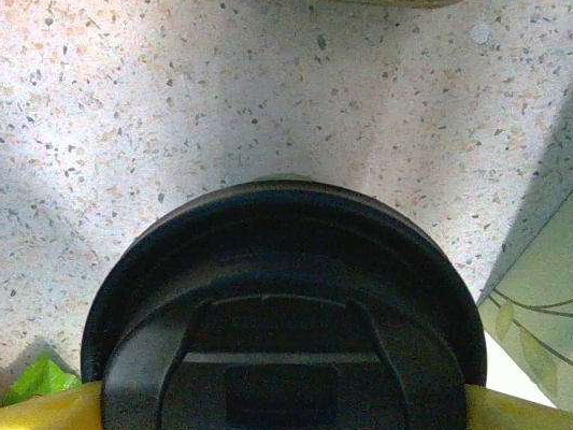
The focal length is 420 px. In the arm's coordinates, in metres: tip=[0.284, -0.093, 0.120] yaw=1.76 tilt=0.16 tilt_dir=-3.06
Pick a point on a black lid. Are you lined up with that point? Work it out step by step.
Black lid: pixel (284, 339)
Where the gripper would land: (281, 406)
Gap right in the picture ≈ 0.000 m
Gap up in the picture ≈ 0.022 m
Picture right, in the arm's axes = (cos(yaw), sin(yaw)) = (cos(1.76), sin(1.76)) = (-0.188, 0.982)
Picture up, in the arm's axes = (-sin(yaw), cos(yaw)) = (-0.982, -0.188)
Move = gap right × picture right + gap up × picture up = 0.000 × (-0.188, 0.982) + 0.022 × (-0.982, -0.188) = (-0.022, -0.004) m
New position = tip + move = (0.284, -0.093) + (-0.022, -0.004) = (0.262, -0.097) m
Length of the move = √((-0.022)² + (-0.004)²) = 0.022 m
Lined up (within 0.02 m)? 0.022 ≥ 0.02, so no
